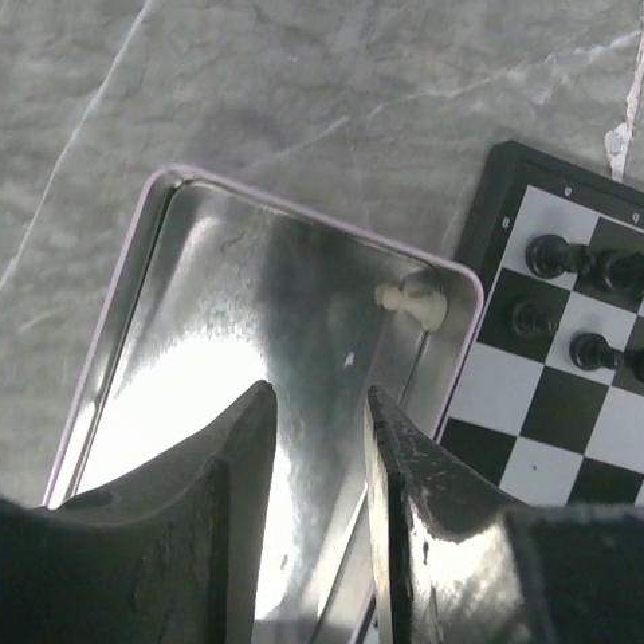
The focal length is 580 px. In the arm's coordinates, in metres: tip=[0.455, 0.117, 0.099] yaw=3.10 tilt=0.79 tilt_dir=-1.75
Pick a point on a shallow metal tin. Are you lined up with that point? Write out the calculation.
Shallow metal tin: pixel (239, 305)
Where the gripper would land if lowered vertically: (301, 345)
Offset right in the picture ≈ -0.024 m
Offset up in the picture ≈ 0.017 m
Picture right, in the arm's axes = (cos(yaw), sin(yaw)) = (cos(3.10), sin(3.10)) = (-0.999, 0.042)
Picture up, in the arm's axes = (-sin(yaw), cos(yaw)) = (-0.042, -0.999)
Move = offset right × picture right + offset up × picture up = -0.024 × (-0.999, 0.042) + 0.017 × (-0.042, -0.999) = (0.023, -0.018) m
New position = tip + move = (0.455, 0.117) + (0.023, -0.018) = (0.478, 0.099) m
Length of the move = √(0.023² + (-0.018)²) = 0.029 m
Lined up (within 0.02 m)? 0.029 ≥ 0.02, so no
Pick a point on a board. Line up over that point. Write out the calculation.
Board: pixel (572, 435)
Where the gripper would land if lowered vertically: (301, 345)
Offset right in the picture ≈ 0.113 m
Offset up in the picture ≈ -0.037 m
Picture right, in the arm's axes = (cos(yaw), sin(yaw)) = (cos(3.10), sin(3.10)) = (-0.999, 0.042)
Picture up, in the arm's axes = (-sin(yaw), cos(yaw)) = (-0.042, -0.999)
Move = offset right × picture right + offset up × picture up = 0.113 × (-0.999, 0.042) + (-0.037) × (-0.042, -0.999) = (-0.111, 0.042) m
New position = tip + move = (0.455, 0.117) + (-0.111, 0.042) = (0.344, 0.159) m
Length of the move = √((-0.111)² + 0.042²) = 0.119 m
Lined up before moving (within 0.02 m)? 0.119 ≥ 0.02, so no
